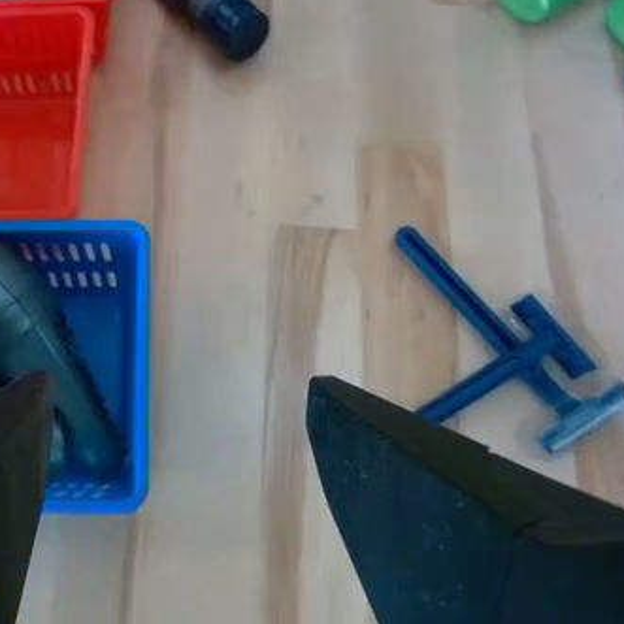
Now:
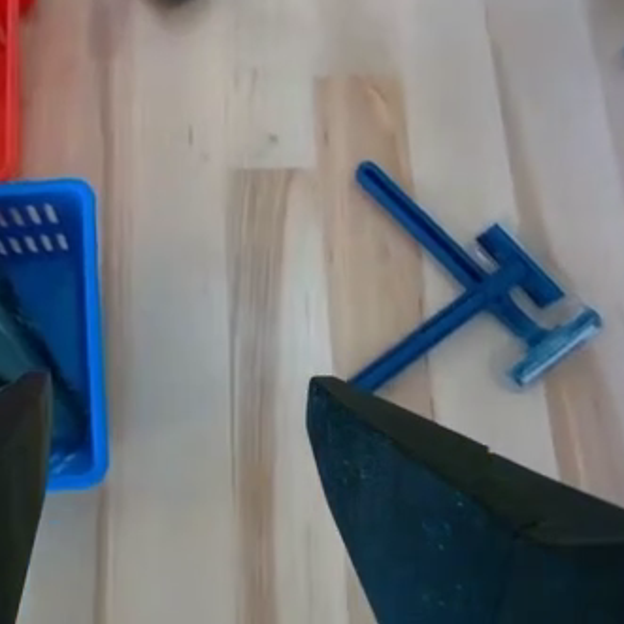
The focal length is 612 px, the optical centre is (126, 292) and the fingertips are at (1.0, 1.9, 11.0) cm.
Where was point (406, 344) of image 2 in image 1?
[437, 403]
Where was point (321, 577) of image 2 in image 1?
out of view
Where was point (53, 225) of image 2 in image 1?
[106, 262]
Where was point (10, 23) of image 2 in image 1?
[81, 76]
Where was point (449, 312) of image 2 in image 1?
[481, 375]
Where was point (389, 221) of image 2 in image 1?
[425, 284]
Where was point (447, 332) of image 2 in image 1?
[478, 395]
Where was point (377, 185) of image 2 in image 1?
[416, 249]
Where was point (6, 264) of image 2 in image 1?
[60, 296]
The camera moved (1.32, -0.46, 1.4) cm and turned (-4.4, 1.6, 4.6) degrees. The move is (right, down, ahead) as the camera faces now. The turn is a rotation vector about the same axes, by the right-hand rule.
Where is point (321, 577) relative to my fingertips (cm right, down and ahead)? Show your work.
Match in image 1: out of view, so can't triangulate
Estimated depth ≈ 26.4 cm
Right of the camera = (x - centre x) * depth / focal length = (321 - 126) * 26.4 / 612 = 8.4 cm
Down from the camera = (y - centre y) * depth / focal length = (577 - 292) * 26.4 / 612 = 12.3 cm
From the fingertips = (right, down, depth) - fingertips = (8.4, 12.3, 26.4) - (1.0, 1.9, 11.0) = (7.4, 10.4, 15.4) cm
Would the fingertips close on that exact spot? no
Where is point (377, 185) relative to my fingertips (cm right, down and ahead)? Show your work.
Match in image 1: (416, 249)
Lens distortion: small
Without the rotation = (416, 249) rotated by (4.4, -1.6, -4.6) degrees = (392, 180)
Disparity in x = 392 - 377 = 15 px
Pixels from centre = 392 - 126 = 266 px
Depth = (focal length * move right - pixels from centre * move ahead) / disparity = (612 * 1.32 - 266 * 1.4) / 15 = (807.84 - 372.4) / 15 = 435.44 / 15 = 29.0 cm
Right of the camera ≈ 12.1 cm
Down from the camera ≈ -5.1 cm
From the fingertips = (right, down, depth) - fingertips = (12.1, -5.1, 29.0) - (1.0, 1.9, 11.0) = (11.1, -7.0, 18.0) cm
Would the fingertips close on that exact spot? no
